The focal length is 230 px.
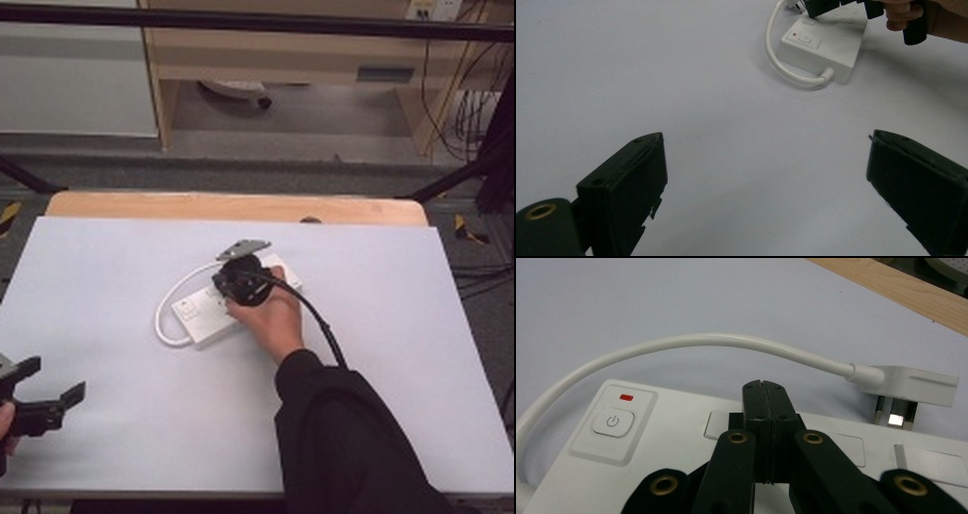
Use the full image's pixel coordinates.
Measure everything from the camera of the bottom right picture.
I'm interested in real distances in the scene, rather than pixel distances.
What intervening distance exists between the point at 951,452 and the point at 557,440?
0.20 m

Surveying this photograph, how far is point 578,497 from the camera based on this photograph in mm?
93

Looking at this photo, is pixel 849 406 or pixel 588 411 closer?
pixel 588 411

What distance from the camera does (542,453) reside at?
127 mm

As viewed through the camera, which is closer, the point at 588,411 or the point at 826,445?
the point at 826,445

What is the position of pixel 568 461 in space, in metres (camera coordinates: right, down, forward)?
(-0.076, 0.033, 0.101)

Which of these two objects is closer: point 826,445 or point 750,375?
point 826,445

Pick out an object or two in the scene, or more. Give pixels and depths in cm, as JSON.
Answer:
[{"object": "power button", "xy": [612, 421], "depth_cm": 11.0}, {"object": "white plug", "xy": [911, 387], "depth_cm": 11.4}]

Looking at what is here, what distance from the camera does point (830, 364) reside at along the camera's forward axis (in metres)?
0.12

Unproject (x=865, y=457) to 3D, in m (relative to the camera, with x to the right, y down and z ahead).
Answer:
(0.056, 0.032, 0.103)

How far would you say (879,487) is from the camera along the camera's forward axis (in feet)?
0.19

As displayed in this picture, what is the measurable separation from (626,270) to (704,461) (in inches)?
8.39

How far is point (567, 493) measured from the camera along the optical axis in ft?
0.31

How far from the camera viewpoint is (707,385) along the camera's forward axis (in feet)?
0.50

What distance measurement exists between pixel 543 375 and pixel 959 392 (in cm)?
28.0

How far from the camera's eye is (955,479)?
9.8cm

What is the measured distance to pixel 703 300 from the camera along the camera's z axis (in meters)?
0.20

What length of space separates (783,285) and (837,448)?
0.606ft
